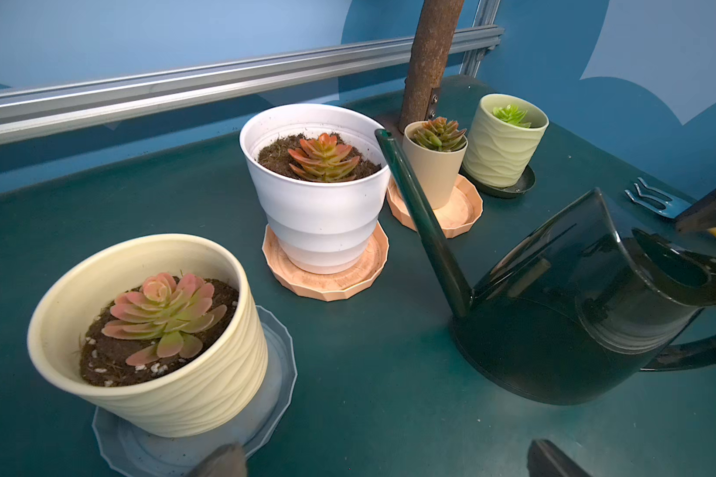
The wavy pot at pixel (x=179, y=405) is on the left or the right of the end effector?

Left

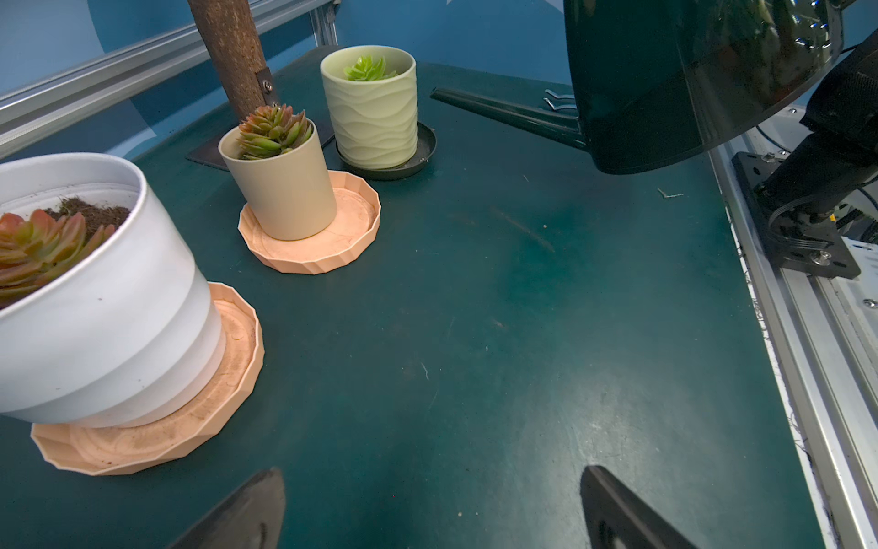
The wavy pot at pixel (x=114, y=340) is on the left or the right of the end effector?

Left

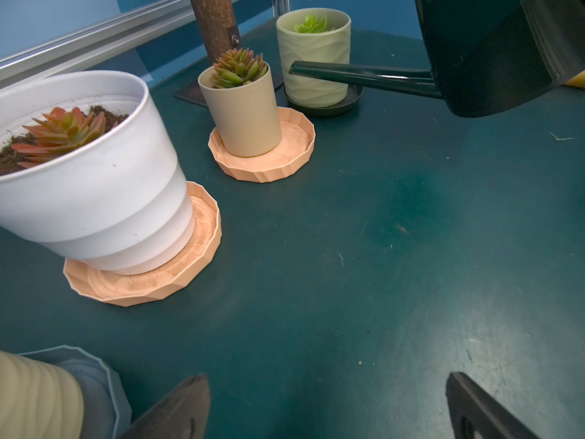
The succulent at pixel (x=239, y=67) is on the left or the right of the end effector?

Left

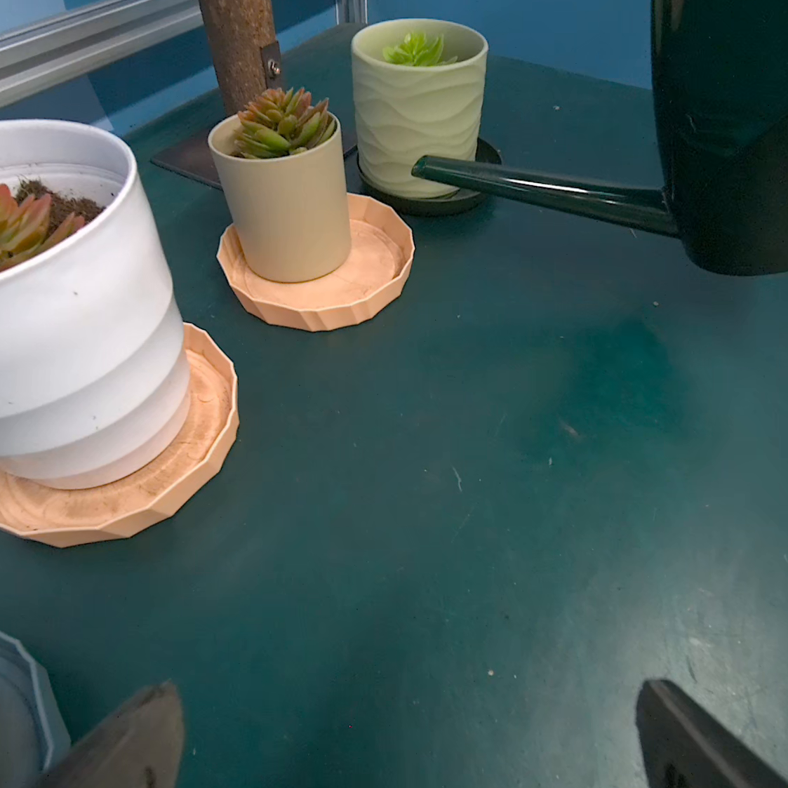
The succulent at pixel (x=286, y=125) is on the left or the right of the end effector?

Left

